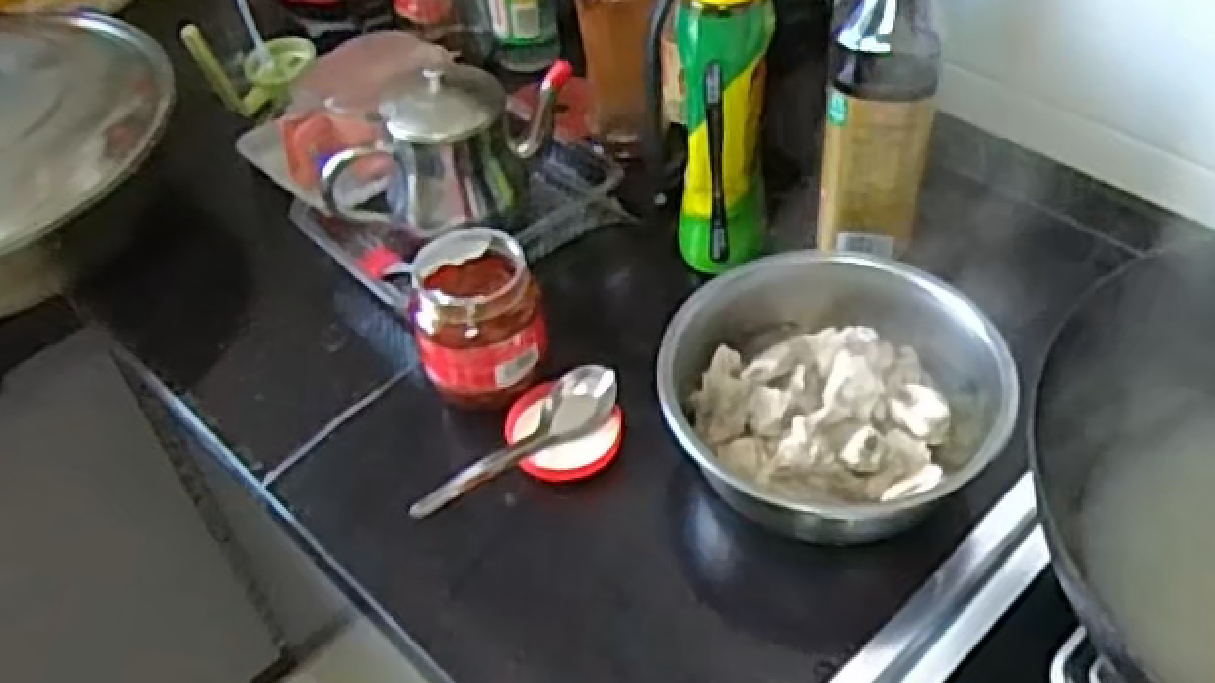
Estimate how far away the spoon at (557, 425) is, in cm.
70.1
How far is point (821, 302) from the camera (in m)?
0.644
